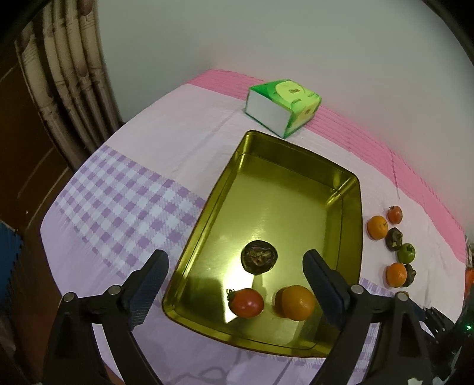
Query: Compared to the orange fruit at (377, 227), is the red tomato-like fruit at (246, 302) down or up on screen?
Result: down
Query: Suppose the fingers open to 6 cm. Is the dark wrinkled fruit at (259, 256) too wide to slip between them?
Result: No
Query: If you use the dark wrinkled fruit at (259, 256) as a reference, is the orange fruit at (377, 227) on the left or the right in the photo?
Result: right
